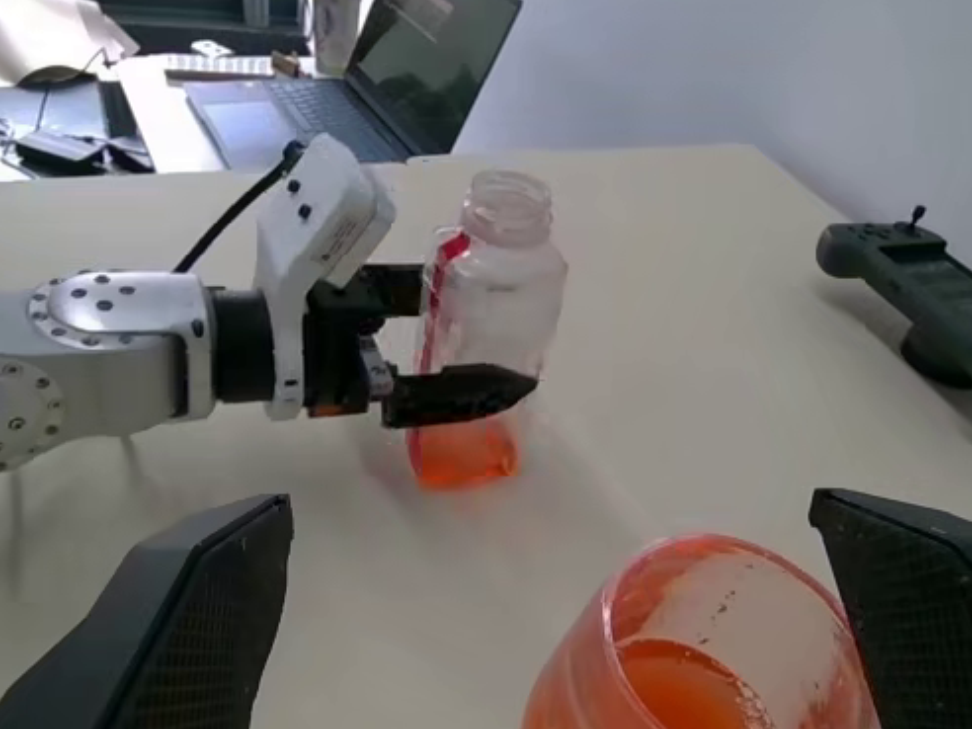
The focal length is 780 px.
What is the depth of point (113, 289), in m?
0.314
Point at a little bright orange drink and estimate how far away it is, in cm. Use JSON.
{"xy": [457, 453], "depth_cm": 39.7}
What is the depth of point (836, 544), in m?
0.100
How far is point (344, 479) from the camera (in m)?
0.398
